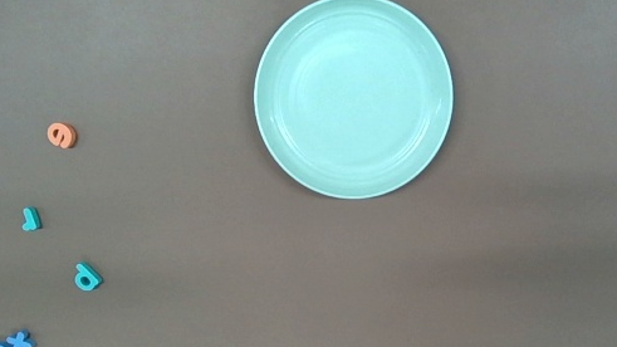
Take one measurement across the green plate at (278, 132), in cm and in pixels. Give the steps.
Real span ≈ 20.0 cm
Opposite edges: (253, 96), (454, 96)
Span in the image = 454 − 253 = 201 px
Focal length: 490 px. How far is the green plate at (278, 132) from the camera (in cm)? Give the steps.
Distance = focal length × real span ÷ span in the image = 490 × 20.0 ÷ 201 = 48.8 cm
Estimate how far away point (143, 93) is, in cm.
50.7
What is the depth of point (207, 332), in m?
0.59
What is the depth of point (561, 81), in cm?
49.8
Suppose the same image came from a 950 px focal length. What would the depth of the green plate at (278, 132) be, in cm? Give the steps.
Distance = focal length × real span ÷ span in the image = 950 × 20.0 ÷ 201 = 94.5 cm
